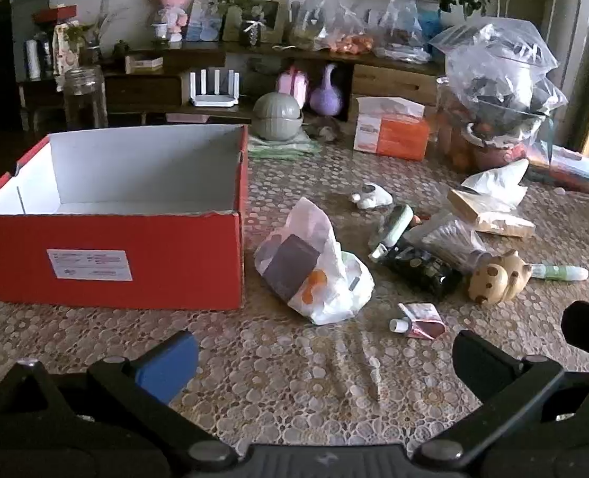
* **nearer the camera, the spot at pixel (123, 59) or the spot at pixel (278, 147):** the spot at pixel (278, 147)
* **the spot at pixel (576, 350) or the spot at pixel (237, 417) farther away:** the spot at pixel (576, 350)
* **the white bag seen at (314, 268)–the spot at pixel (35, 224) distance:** 10.7 in
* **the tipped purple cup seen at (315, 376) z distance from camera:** not visible
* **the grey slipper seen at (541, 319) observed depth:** not in the image
